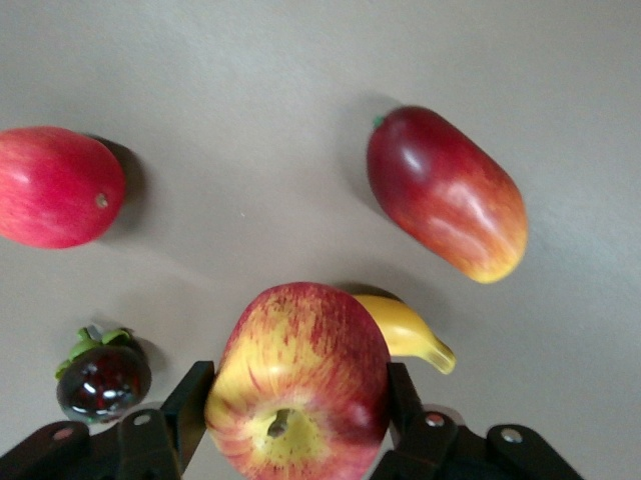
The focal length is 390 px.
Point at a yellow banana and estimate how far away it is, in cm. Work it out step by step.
Pixel: (408, 335)
Edge pixels: (368, 295), (437, 369)
Span in the image = √((437 - 368)² + (369 - 295)²) = 101 px
Actual span ≈ 7.3 cm
Distance = focal length × actual span / span in the image = 390 × 7.3 / 101 = 28.2 cm
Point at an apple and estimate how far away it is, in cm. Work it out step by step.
Pixel: (296, 404)
Edge pixels: (214, 381), (387, 381)
Span in the image = 387 - 214 = 173 px
Actual span ≈ 5.9 cm
Distance = focal length × actual span / span in the image = 390 × 5.9 / 173 = 13.3 cm
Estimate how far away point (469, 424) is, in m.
0.316
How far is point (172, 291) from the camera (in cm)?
29.8
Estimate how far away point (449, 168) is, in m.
0.206
